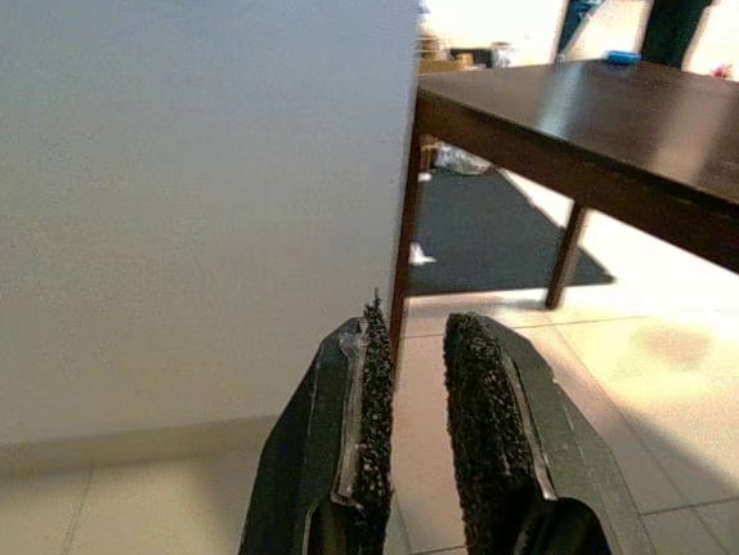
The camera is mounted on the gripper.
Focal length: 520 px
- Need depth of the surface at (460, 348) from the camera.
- 9.4 cm
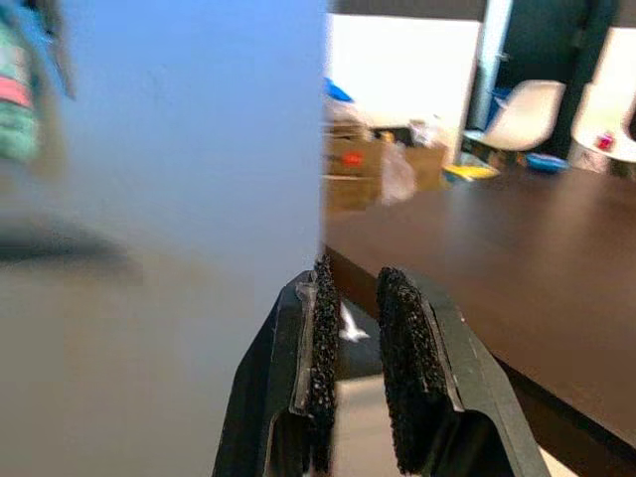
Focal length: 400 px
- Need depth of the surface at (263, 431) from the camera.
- 6.5 cm
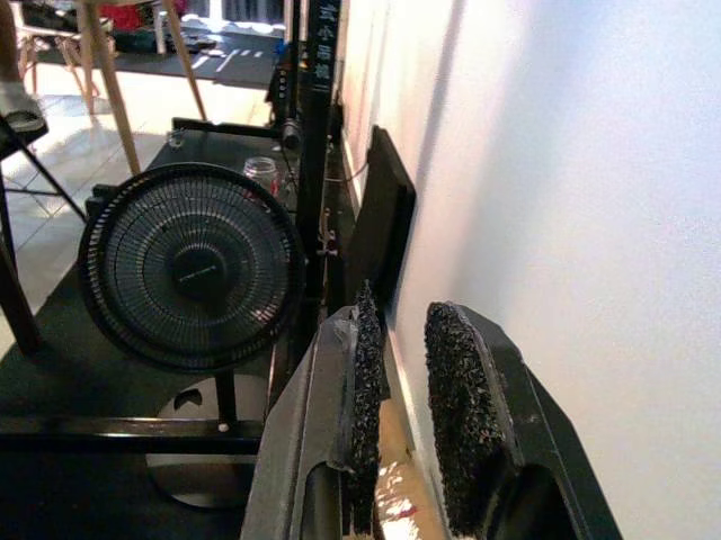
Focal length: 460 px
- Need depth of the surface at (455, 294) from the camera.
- 77.3 cm
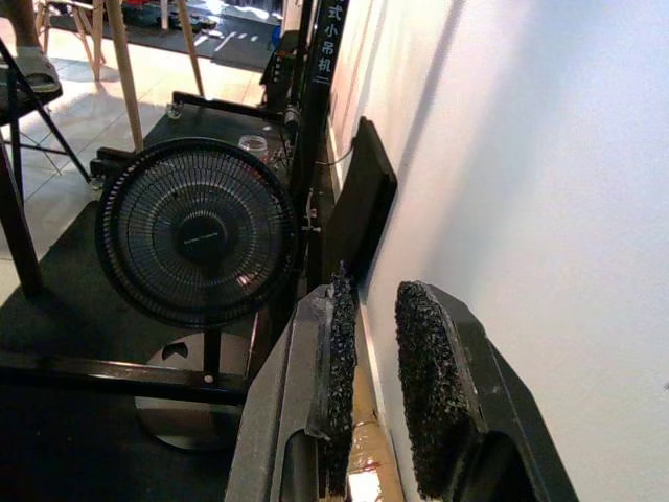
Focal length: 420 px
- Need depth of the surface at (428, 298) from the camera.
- 9.3 cm
